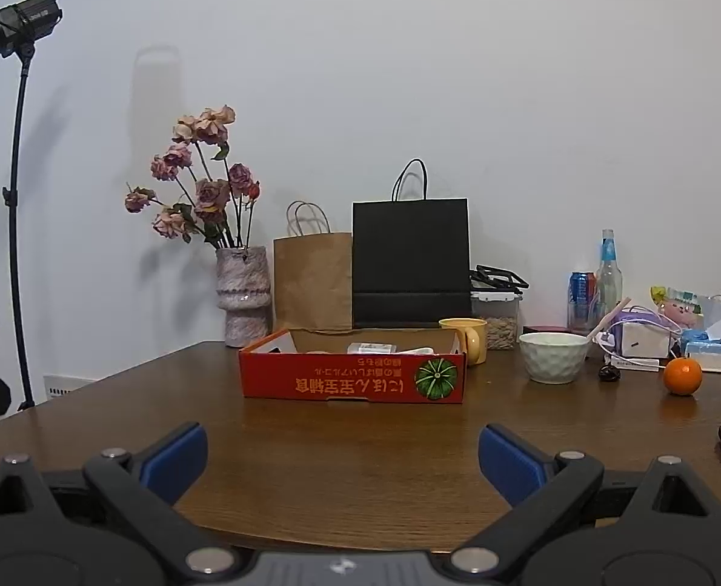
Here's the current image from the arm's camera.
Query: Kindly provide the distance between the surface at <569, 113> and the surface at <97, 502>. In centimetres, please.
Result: About 116.9 cm.
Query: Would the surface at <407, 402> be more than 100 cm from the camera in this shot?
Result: No.
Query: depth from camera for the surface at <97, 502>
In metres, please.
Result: About 0.071 m.
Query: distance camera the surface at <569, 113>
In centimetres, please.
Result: About 96.8 cm.
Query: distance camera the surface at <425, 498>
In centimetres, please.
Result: About 36.0 cm.
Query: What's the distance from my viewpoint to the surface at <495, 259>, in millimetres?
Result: About 1040 mm.
